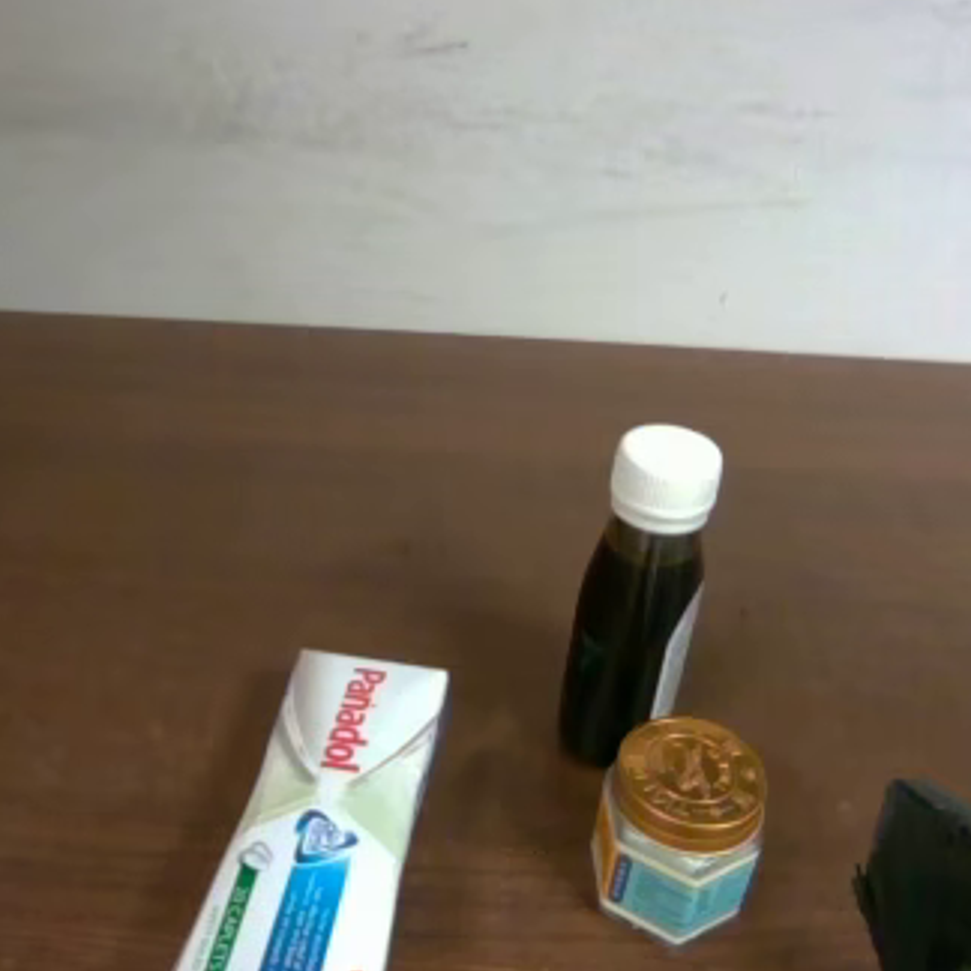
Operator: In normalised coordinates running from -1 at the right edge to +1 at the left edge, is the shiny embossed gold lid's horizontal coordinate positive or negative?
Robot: negative
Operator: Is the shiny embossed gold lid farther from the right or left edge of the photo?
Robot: left
